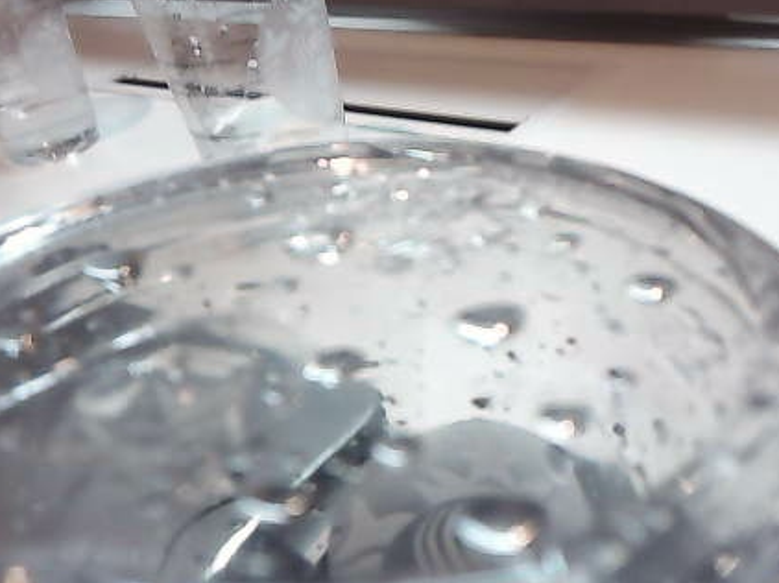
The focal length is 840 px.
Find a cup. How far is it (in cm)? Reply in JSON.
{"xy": [235, 19], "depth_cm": 33.1}
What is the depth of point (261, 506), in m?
0.24
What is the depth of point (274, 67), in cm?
34.8
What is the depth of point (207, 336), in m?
0.32
